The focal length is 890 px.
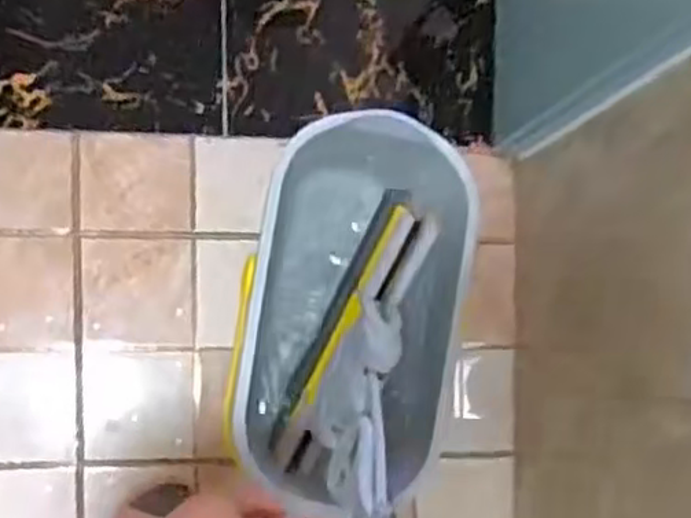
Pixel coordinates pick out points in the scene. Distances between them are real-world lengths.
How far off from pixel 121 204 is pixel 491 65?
1.751 feet

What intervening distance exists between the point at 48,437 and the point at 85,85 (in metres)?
0.457

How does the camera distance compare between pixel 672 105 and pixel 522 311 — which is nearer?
pixel 672 105

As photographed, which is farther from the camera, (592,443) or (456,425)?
(456,425)

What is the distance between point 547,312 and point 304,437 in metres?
0.353

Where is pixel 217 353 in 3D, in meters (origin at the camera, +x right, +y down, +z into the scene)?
(-0.170, 0.128, 1.170)

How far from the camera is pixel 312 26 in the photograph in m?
1.231

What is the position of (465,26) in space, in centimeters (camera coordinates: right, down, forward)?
(16.2, -30.9, 125.9)

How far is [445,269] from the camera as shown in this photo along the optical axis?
105.8cm

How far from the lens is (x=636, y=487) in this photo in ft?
3.003

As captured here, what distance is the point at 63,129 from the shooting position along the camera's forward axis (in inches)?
46.13

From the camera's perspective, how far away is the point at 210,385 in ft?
3.812

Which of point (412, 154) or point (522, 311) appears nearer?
point (412, 154)

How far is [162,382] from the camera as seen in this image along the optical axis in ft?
3.807

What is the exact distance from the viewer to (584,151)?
1.061 meters

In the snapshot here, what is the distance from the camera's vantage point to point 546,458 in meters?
1.125

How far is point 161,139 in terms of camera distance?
1.192 meters

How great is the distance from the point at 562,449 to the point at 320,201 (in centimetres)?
42.8

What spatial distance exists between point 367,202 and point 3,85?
1.617 ft

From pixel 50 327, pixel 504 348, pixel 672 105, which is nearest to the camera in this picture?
pixel 672 105

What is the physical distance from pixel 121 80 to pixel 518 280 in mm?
591

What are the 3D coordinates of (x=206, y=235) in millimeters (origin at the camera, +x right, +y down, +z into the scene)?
(-183, -28, 1182)

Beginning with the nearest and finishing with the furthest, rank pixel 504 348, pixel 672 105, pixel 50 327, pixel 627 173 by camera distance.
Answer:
pixel 672 105 → pixel 627 173 → pixel 50 327 → pixel 504 348
